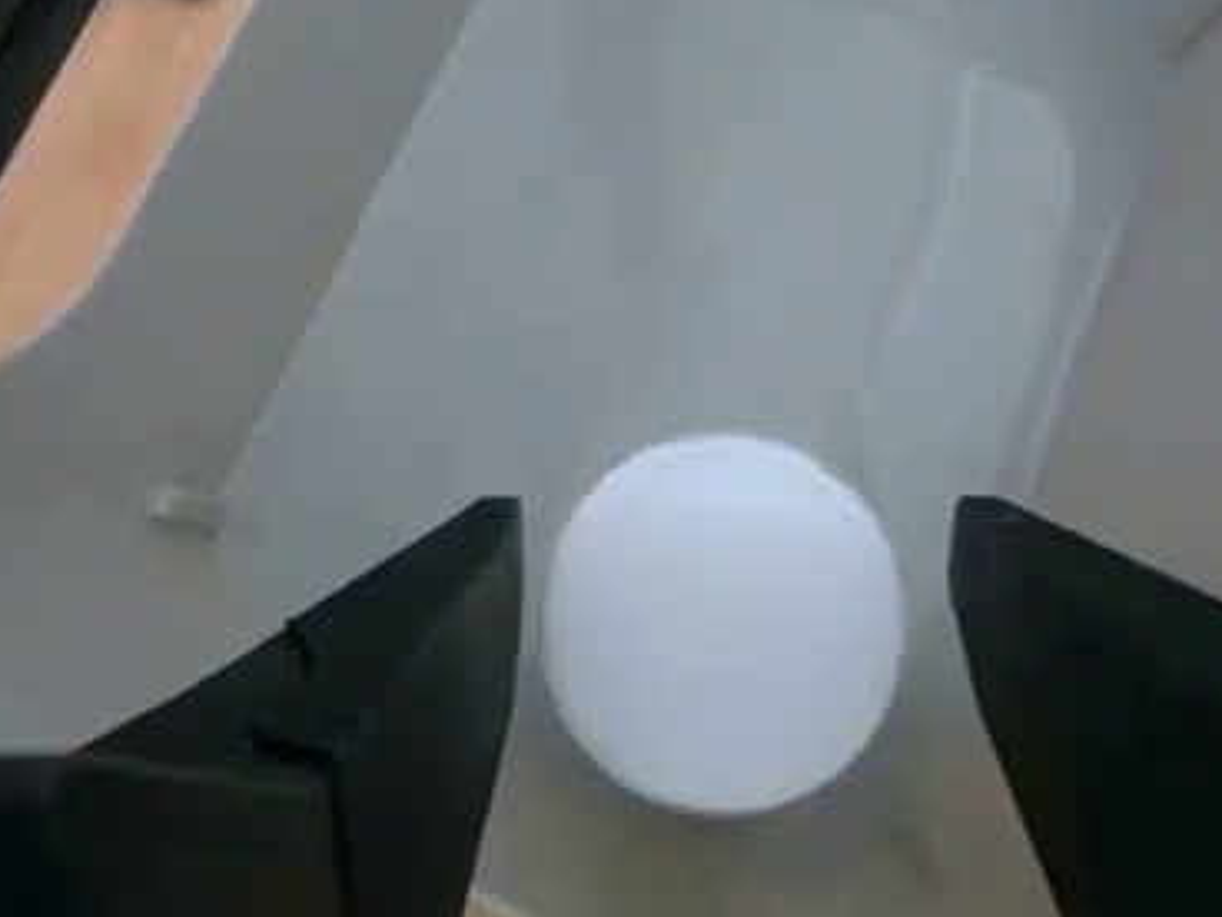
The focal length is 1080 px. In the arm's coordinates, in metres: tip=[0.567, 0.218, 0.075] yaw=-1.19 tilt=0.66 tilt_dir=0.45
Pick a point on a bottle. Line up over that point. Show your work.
Bottle: pixel (725, 622)
Going straight down, the gripper lands at: (731, 536)
Offset right in the picture ≈ -0.001 m
Offset up in the picture ≈ -0.009 m
Picture right, in the arm's axes = (cos(yaw), sin(yaw)) = (cos(-1.19), sin(-1.19)) = (0.372, -0.928)
Picture up, in the arm's axes = (-sin(yaw), cos(yaw)) = (0.928, 0.372)
Move = offset right × picture right + offset up × picture up = -0.001 × (0.372, -0.928) + (-0.009) × (0.928, 0.372) = (-0.009, -0.002) m
New position = tip + move = (0.567, 0.218) + (-0.009, -0.002) = (0.558, 0.216) m
Distance to move = √((-0.009)² + (-0.002)²) = 0.009 m
Lined up to begin with (within 0.02 m)? 0.009 < 0.02, so yes
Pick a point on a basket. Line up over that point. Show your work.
Basket: pixel (393, 317)
Going straight down, the gripper lands at: (731, 536)
Offset right in the picture ≈ -0.055 m
Offset up in the picture ≈ 0.047 m
Picture right, in the arm's axes = (cos(yaw), sin(yaw)) = (cos(-1.19), sin(-1.19)) = (0.372, -0.928)
Picture up, in the arm's axes = (-sin(yaw), cos(yaw)) = (0.928, 0.372)
Move = offset right × picture right + offset up × picture up = -0.055 × (0.372, -0.928) + 0.047 × (0.928, 0.372) = (0.023, 0.069) m
New position = tip + move = (0.567, 0.218) + (0.023, 0.069) = (0.590, 0.287) m
Distance to move = √(0.023² + 0.069²) = 0.073 m
Lined up to begin with (within 0.02 m)? 0.073 ≥ 0.02, so no
